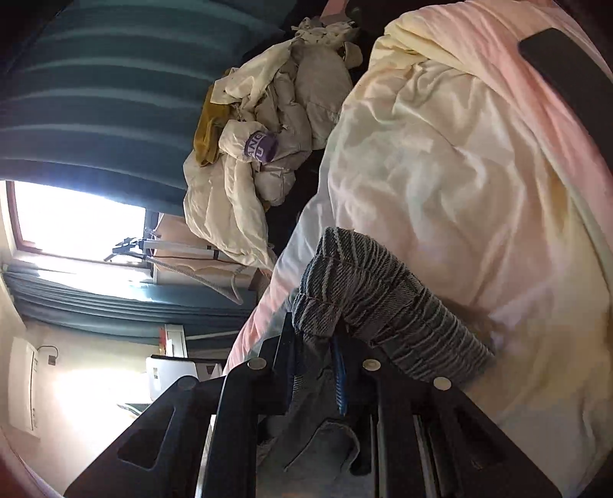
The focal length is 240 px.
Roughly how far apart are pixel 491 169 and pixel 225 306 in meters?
1.84

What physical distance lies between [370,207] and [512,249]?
16.1 centimetres

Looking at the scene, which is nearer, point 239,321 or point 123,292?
point 123,292

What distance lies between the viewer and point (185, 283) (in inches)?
62.07

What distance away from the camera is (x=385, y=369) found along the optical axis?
0.07m

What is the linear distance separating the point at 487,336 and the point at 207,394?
0.20 metres

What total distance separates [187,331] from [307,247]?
1777mm

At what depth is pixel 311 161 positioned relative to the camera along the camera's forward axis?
2.396 ft

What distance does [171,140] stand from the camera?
0.89m

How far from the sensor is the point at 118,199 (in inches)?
35.23

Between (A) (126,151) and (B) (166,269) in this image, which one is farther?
(B) (166,269)

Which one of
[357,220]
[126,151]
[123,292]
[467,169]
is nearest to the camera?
[467,169]

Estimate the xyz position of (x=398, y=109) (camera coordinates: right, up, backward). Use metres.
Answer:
(0.104, 0.177, -0.227)

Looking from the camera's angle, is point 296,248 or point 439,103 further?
point 296,248

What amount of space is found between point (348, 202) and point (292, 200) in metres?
0.54

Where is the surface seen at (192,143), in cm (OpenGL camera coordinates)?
(-59.0, 56.5, -95.3)

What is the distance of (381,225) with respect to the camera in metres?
0.25

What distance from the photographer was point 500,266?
14.8cm

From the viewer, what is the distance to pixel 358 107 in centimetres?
27.1

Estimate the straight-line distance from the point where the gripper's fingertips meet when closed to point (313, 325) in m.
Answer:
0.03

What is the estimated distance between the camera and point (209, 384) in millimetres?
67

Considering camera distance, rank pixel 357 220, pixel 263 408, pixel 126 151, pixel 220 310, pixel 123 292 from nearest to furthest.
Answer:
pixel 263 408 < pixel 357 220 < pixel 126 151 < pixel 123 292 < pixel 220 310

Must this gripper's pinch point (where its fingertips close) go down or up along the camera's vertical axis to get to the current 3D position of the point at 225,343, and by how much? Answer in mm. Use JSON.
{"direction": "down", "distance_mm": 689}

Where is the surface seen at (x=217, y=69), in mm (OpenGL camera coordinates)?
(-430, 861, -748)

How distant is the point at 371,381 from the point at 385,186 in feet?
0.72

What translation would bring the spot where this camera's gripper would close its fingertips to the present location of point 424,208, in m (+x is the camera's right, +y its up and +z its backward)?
(0.109, 0.085, -0.078)

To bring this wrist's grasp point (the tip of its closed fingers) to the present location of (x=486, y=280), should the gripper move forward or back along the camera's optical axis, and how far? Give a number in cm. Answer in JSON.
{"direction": "forward", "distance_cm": 2.9}
